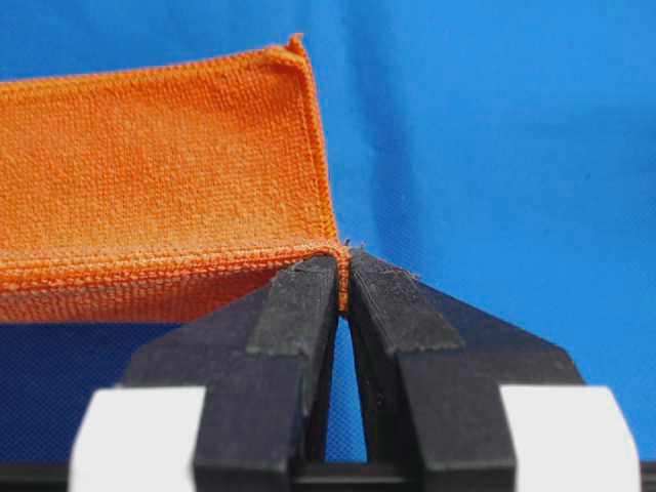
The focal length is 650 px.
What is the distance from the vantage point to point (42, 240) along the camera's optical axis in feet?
0.647

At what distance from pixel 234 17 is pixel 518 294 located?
0.144m

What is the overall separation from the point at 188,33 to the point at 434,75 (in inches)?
3.66

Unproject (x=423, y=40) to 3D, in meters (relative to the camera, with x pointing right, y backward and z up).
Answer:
(0.041, -0.249, 0.077)

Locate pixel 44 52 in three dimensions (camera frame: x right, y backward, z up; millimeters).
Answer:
(-99, -237, 69)

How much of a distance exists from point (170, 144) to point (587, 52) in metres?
0.162

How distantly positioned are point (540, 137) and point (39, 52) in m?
0.185

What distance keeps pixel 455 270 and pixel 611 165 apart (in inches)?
2.82

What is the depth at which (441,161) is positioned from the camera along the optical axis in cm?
23.3

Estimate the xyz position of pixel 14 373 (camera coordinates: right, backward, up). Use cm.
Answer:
(-9.2, -19.9, -4.0)

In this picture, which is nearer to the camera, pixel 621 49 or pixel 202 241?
pixel 202 241

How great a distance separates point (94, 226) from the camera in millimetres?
197

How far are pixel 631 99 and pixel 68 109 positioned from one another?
0.201m

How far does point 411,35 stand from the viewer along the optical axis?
0.817 ft

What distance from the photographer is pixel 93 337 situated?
203 mm

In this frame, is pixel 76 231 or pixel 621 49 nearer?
pixel 76 231

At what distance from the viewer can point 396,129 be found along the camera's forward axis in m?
0.236

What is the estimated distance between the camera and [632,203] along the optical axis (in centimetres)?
23.1

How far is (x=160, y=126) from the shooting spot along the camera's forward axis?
0.205 m

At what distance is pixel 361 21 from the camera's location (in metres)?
0.249
